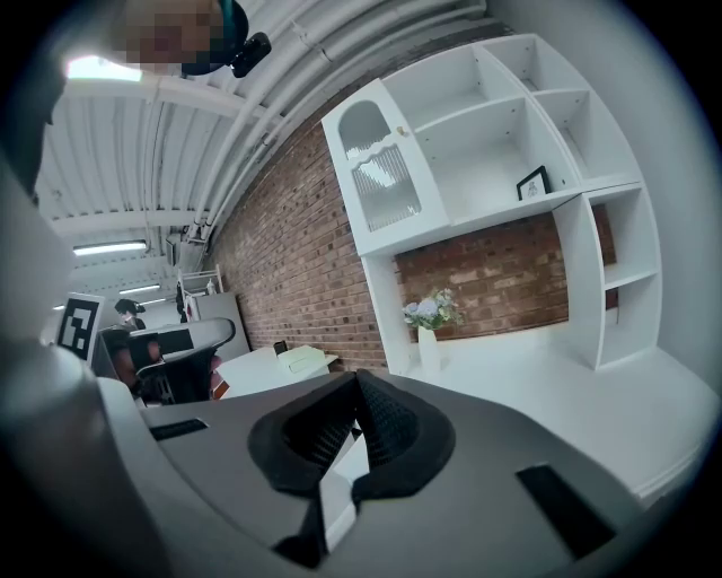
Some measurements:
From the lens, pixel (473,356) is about 23.2 in away.
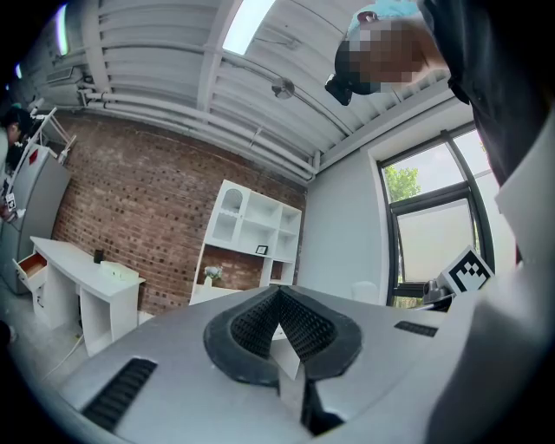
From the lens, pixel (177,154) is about 50.7 in away.
